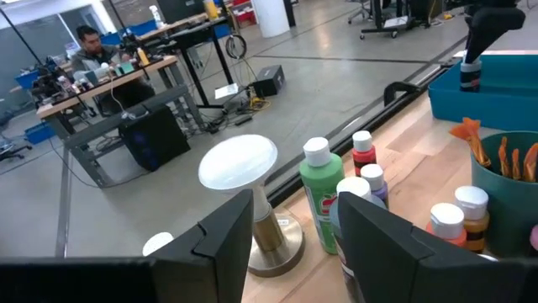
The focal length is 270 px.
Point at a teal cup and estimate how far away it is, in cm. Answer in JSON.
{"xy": [513, 204], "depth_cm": 24.8}
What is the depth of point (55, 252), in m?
1.97
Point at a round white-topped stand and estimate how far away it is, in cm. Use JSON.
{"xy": [238, 162], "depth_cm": 30.3}
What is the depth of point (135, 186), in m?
2.44
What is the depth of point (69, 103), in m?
2.25
